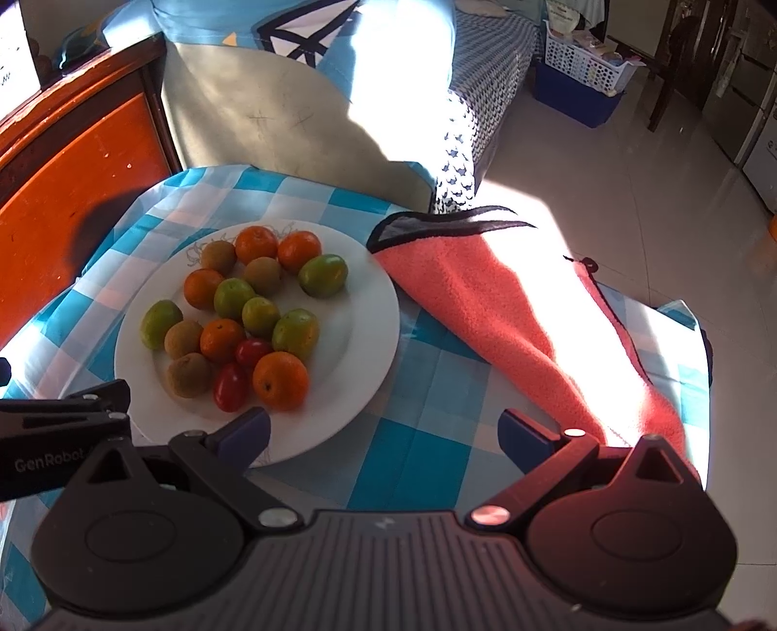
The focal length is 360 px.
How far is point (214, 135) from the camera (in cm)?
32.7
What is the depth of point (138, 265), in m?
0.275
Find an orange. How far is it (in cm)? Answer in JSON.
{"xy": [281, 382], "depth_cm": 18.4}
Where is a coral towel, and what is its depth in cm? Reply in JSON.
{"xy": [527, 307], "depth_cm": 22.5}
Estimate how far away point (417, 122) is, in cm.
26.2
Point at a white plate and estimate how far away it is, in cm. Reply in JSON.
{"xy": [349, 362], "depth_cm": 21.5}
